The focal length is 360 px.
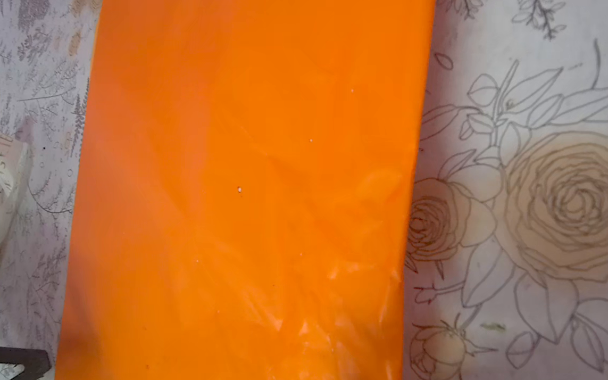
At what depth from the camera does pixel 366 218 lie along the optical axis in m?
0.126

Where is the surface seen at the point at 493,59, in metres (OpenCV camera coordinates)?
(0.060, -0.038, 0.110)

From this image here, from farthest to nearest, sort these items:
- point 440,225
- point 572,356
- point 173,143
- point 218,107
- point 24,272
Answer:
point 24,272 → point 173,143 → point 218,107 → point 440,225 → point 572,356

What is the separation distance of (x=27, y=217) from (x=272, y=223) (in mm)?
329

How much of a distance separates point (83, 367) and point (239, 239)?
0.167 meters

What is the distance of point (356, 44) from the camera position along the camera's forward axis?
0.138 meters

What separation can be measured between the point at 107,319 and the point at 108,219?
0.197 feet

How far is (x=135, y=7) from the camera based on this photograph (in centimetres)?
26.6

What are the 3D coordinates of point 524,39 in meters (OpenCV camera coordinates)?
(0.067, -0.042, 0.105)

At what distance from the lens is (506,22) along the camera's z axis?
4.33 inches

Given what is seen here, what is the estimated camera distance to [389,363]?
0.112m

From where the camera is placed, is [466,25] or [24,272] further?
[24,272]

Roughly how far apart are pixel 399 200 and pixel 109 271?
0.203 m

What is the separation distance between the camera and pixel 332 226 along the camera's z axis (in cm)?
13.2

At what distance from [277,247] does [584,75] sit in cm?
11.4

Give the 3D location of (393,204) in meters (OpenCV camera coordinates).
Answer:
(0.031, 0.005, 0.120)

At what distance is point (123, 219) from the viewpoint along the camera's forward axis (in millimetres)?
237

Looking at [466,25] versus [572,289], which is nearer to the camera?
[572,289]

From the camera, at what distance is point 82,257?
272 millimetres

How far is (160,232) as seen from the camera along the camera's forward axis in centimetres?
20.5

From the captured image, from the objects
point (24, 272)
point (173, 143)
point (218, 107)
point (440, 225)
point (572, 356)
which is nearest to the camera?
point (572, 356)

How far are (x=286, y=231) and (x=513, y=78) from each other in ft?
0.304
